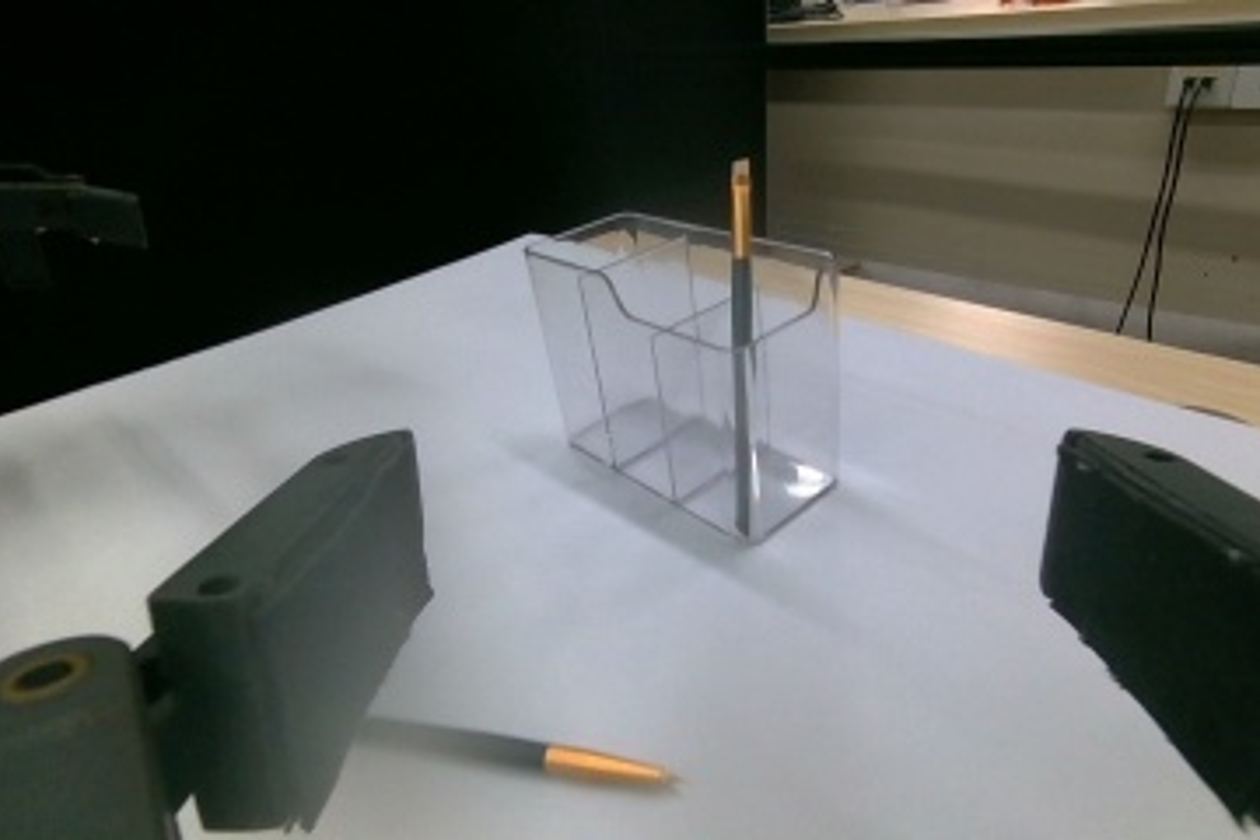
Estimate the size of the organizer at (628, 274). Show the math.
Actual span: about 12.3 cm
Opposite edges: (682, 225), (682, 509)
Span in the image = 509 - 225 = 284 px
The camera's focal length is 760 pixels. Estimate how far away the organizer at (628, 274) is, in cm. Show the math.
Depth = focal length * actual span / span in the image = 760 * 12.3 / 284 = 32.9 cm
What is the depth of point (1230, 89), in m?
1.099
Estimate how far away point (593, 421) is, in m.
0.345
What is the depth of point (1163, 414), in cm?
33.2
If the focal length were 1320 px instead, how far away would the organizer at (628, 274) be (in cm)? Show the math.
Depth = focal length * actual span / span in the image = 1320 * 12.3 / 284 = 57.2 cm
